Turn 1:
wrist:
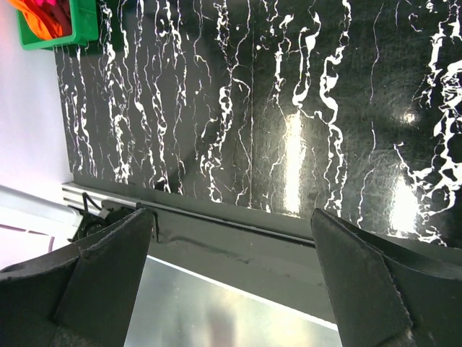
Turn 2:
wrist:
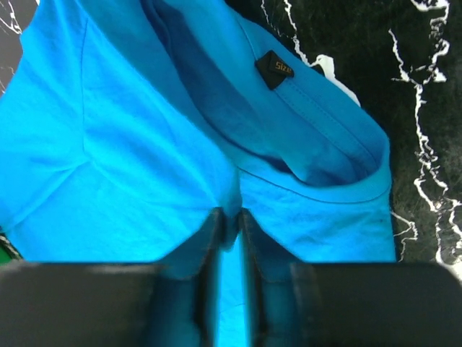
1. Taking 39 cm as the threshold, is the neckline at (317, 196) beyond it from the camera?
No
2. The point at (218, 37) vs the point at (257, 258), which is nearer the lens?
The point at (257, 258)
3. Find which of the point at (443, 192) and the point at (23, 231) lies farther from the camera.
The point at (23, 231)
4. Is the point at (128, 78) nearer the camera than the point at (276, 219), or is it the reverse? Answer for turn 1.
The point at (276, 219)
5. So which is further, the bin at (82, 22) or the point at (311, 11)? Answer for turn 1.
The bin at (82, 22)
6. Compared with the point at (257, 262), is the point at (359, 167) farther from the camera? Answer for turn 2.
Yes
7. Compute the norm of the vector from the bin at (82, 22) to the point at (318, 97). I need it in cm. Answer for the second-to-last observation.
50.9 cm
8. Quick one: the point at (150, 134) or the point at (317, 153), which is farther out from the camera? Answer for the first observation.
The point at (150, 134)
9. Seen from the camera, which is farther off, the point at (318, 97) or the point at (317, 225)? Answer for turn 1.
The point at (318, 97)
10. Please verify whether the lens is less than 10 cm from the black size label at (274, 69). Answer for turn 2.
No
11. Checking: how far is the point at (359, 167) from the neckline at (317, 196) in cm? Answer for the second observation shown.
3.0 cm
